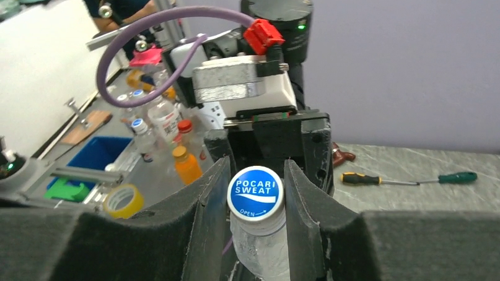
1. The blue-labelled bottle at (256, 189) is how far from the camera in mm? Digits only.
130
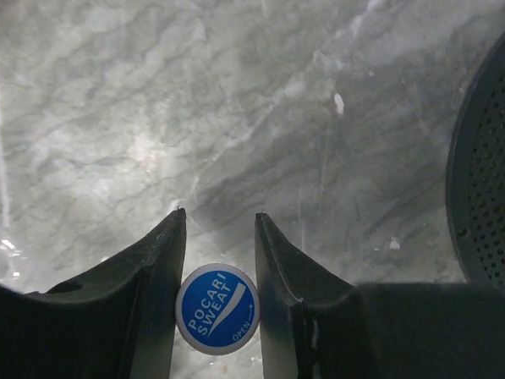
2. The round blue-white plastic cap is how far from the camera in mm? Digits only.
122
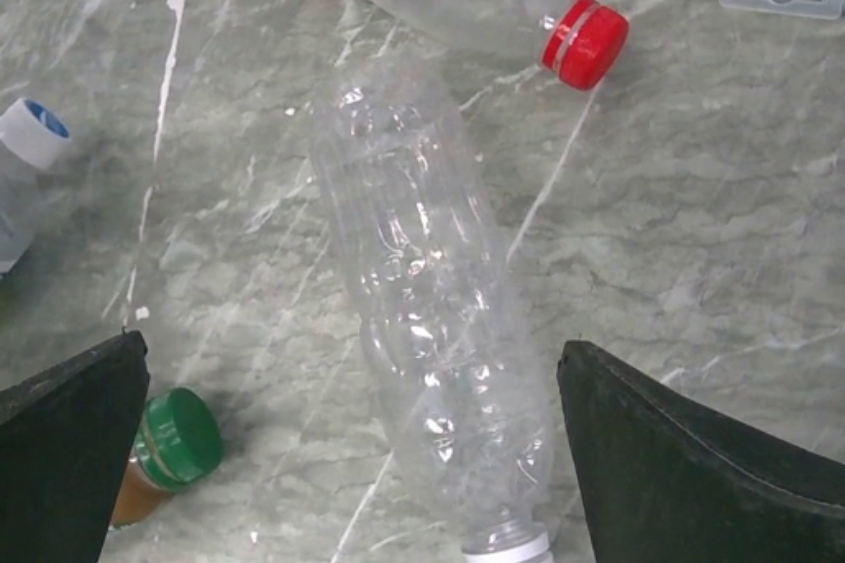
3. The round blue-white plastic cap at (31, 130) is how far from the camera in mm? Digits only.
332
